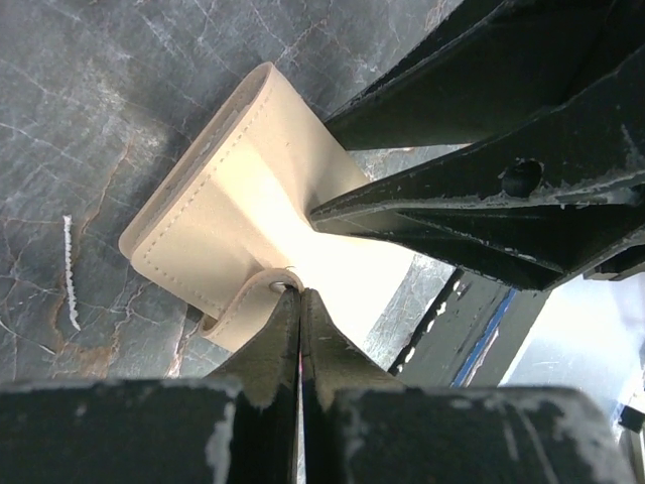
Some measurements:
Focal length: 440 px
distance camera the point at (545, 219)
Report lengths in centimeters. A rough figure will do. 12 centimeters or so.
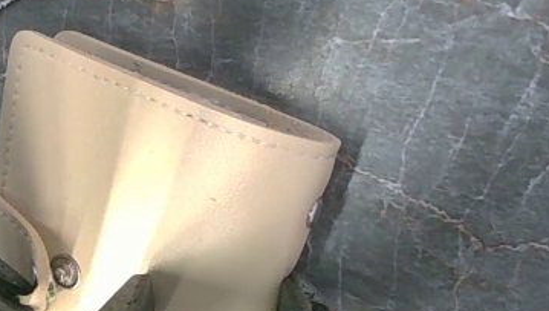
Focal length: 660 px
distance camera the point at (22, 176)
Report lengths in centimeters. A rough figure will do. 15 centimeters or so.
